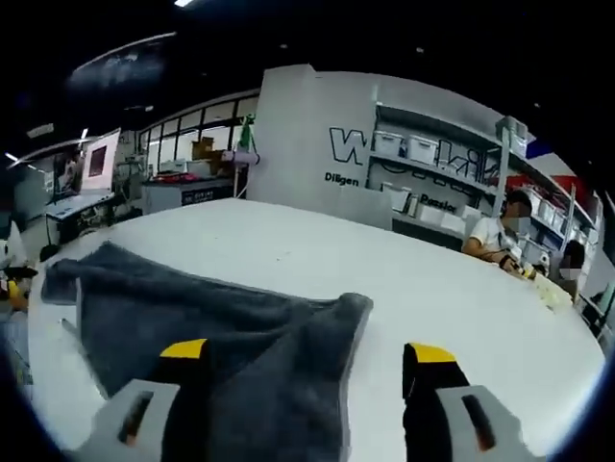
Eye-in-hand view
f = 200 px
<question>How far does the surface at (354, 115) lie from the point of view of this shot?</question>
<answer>2.16 metres</answer>
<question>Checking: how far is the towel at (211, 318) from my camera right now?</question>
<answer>0.25 metres</answer>
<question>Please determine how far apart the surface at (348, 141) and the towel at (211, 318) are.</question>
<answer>2.61 metres</answer>
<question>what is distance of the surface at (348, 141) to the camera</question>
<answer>2.31 metres</answer>
